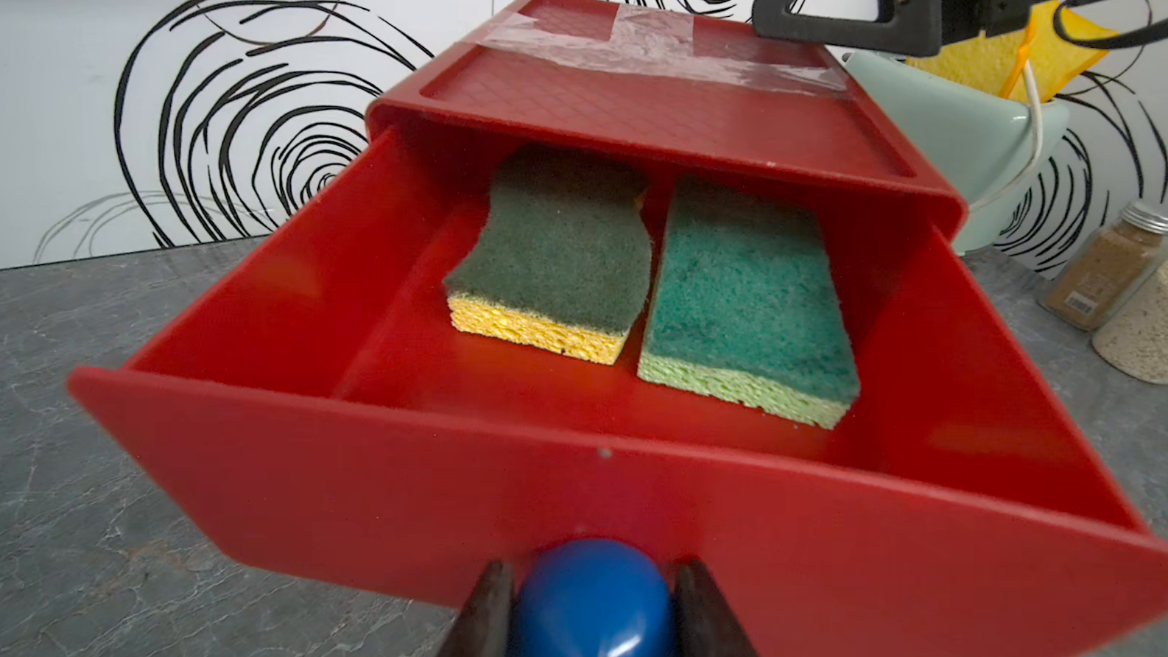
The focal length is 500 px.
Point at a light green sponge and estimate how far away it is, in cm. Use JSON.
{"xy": [746, 336], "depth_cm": 16.9}
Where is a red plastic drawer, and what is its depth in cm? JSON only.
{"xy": [928, 550], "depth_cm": 8.4}
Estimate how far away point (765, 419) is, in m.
0.168
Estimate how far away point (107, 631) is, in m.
0.234
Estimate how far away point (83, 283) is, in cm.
40.0
